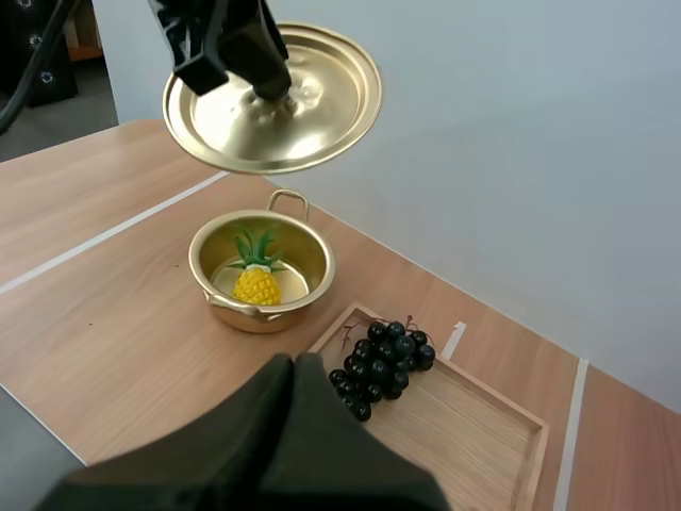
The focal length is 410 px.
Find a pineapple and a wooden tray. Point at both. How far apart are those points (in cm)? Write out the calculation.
Pineapple: at (256, 286), depth ≈ 46.3 cm
Wooden tray: at (450, 425), depth ≈ 43.9 cm
Gap across the image ≈ 25.8 cm
Depth gap = 46.3 − 43.9 = 2.4 cm
Distance = √(gap across the image² + depth gap²) = √(25.8² + 2.4²) = 25.9 cm
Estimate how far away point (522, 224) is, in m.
0.503
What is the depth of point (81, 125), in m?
1.936
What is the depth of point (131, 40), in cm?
69.8
